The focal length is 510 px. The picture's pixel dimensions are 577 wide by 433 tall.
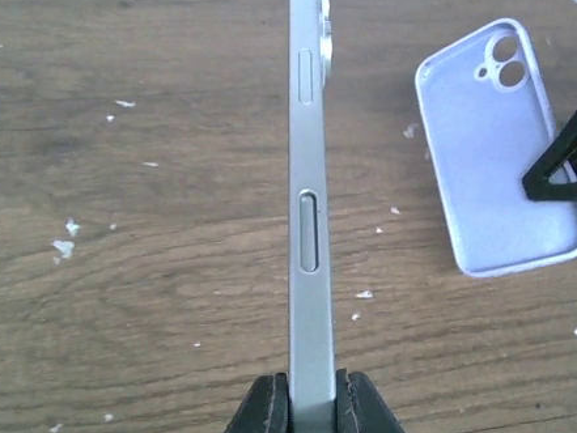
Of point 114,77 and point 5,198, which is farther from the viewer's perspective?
point 114,77

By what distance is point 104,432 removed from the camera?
271mm

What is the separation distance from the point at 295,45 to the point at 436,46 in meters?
0.42

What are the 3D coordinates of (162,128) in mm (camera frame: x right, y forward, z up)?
(-98, 406, 69)

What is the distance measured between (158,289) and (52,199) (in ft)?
0.35

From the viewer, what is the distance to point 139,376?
0.29 metres

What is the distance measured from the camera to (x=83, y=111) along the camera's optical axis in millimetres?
411

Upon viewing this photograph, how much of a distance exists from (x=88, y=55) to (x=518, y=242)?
15.00 inches

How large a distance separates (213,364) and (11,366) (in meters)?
0.11

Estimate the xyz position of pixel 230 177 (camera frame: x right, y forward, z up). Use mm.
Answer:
(-42, 382, 29)

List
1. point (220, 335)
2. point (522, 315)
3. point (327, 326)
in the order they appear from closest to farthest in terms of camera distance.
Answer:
point (327, 326), point (220, 335), point (522, 315)

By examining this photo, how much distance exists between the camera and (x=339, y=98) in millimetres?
444

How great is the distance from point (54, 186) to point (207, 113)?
129 millimetres

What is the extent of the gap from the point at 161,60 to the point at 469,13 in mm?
329

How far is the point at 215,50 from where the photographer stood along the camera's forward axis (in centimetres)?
47.1

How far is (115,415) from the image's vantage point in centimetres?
27.6

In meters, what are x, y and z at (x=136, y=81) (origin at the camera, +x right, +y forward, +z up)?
(-0.128, 0.438, 0.114)

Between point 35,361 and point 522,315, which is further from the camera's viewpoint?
point 522,315

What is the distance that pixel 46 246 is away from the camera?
1.100ft

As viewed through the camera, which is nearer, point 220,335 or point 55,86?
point 220,335

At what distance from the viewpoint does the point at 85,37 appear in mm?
468

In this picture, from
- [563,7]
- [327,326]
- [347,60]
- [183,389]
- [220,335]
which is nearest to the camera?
[327,326]

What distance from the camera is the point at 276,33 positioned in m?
0.49
